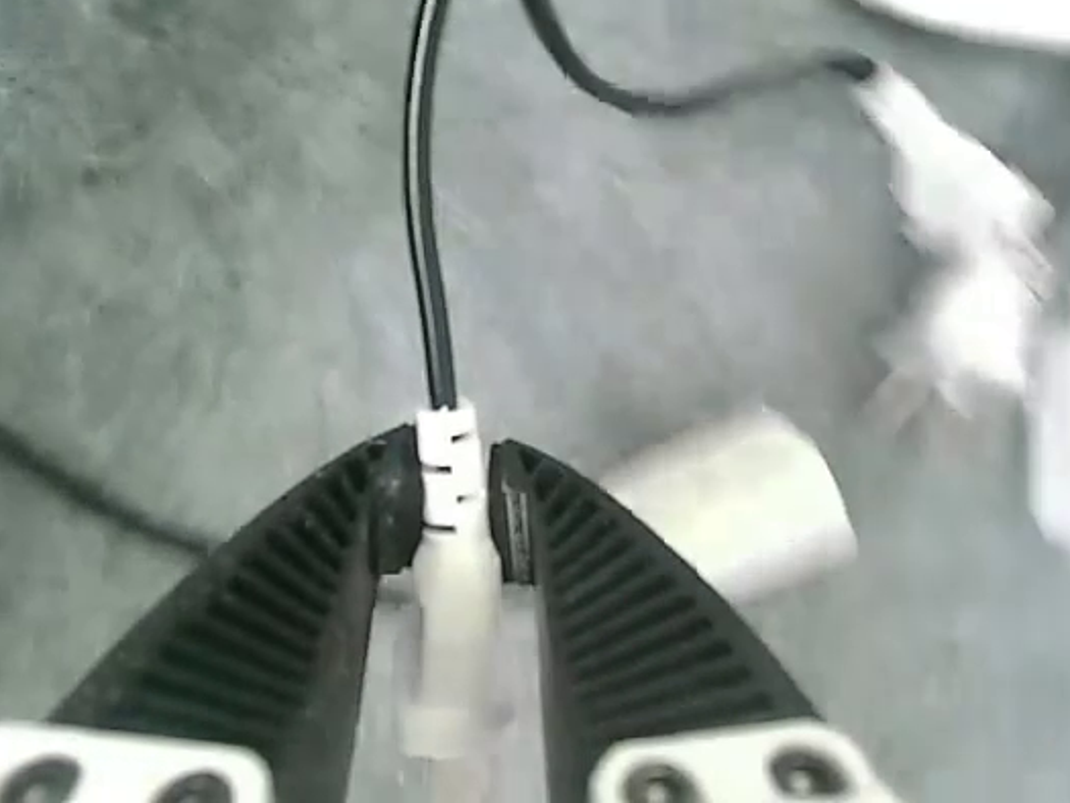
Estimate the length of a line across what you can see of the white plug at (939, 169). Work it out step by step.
Actual span ~ 2.0 cm
Edge pixels: (903, 213), (967, 137)
Span in the image = sqrt((967 - 903)**2 + (213 - 137)**2) = 99 px
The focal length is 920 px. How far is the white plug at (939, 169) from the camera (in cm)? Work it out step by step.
Depth = focal length * actual span / span in the image = 920 * 2.0 / 99 = 18.6 cm
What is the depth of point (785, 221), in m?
0.192
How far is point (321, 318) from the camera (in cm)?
18.2
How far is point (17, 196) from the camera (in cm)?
16.8
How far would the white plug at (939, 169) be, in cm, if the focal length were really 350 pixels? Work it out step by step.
Depth = focal length * actual span / span in the image = 350 * 2.0 / 99 = 7.1 cm
